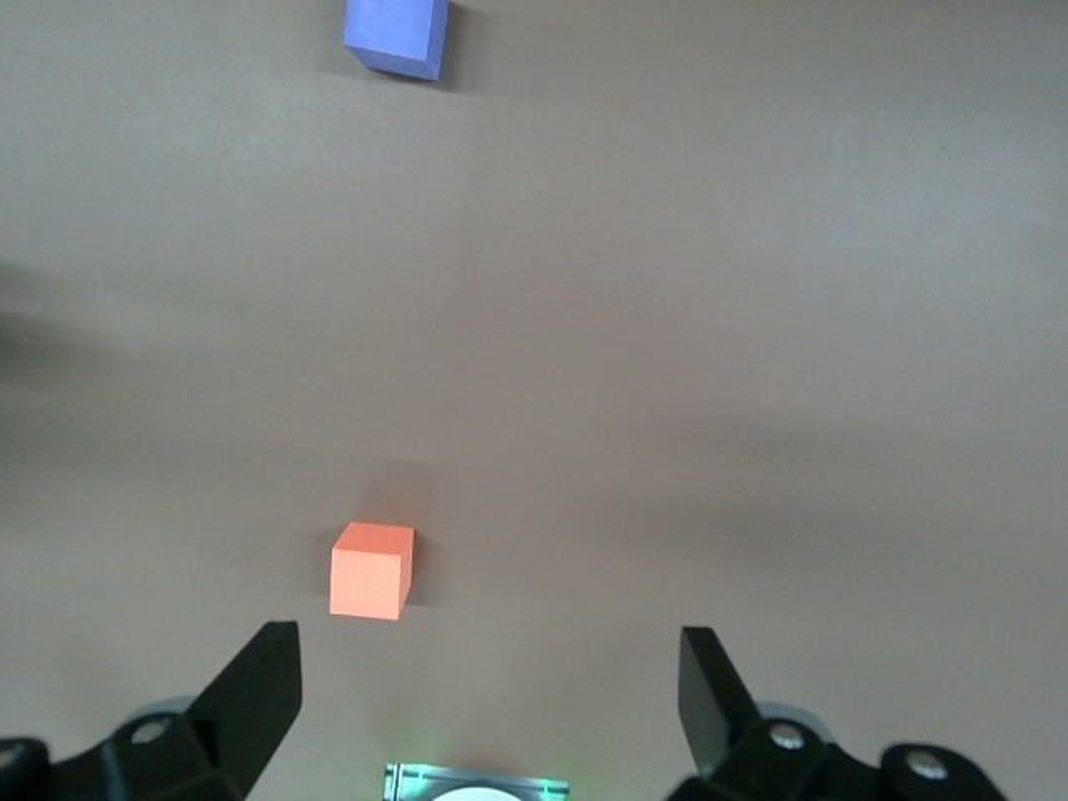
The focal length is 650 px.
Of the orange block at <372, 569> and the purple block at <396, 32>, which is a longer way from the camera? orange block
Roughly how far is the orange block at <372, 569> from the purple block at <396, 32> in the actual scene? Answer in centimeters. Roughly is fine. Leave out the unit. 42
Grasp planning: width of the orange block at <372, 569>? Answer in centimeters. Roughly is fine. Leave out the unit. 7
